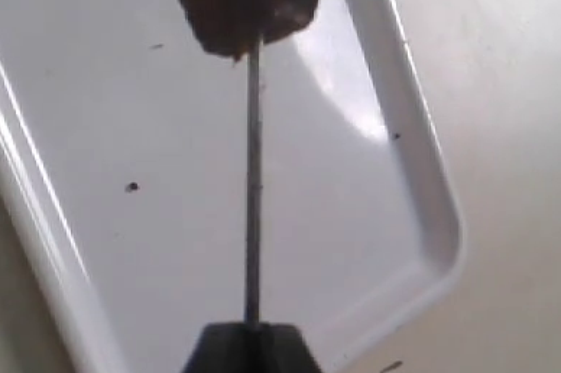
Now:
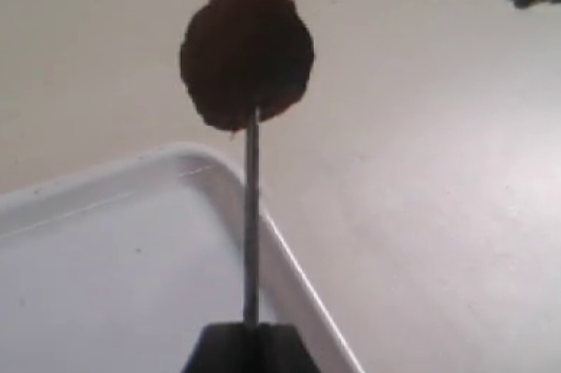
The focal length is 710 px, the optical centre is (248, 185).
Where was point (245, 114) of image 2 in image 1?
moved
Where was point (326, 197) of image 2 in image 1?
out of view
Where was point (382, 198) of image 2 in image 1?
out of view
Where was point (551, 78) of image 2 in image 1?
out of view
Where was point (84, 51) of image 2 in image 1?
out of view
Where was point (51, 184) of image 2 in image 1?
out of view
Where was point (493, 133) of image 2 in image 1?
out of view
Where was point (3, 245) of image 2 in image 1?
out of view
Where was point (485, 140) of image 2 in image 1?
out of view
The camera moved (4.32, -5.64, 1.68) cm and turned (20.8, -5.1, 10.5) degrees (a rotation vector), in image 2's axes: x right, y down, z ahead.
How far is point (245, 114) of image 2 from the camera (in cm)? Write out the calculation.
Same point in image 1: it moved, so can't triangulate
Estimated depth: about 11.3 cm
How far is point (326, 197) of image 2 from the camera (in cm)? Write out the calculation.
Same point in image 1: out of view, so can't triangulate
Estimated depth: about 37.0 cm
